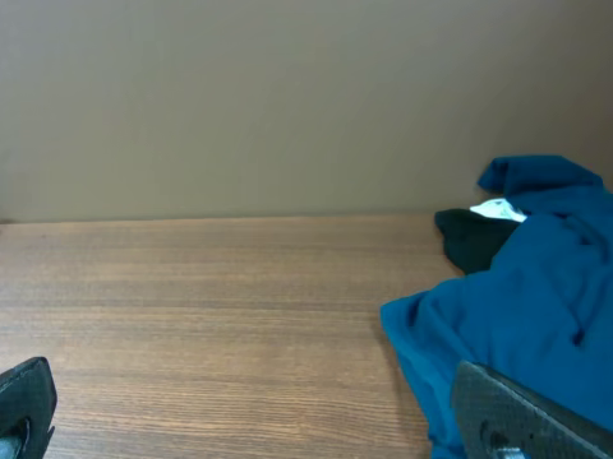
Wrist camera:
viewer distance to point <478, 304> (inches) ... 14.5
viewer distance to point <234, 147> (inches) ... 23.0
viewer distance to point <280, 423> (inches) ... 11.8
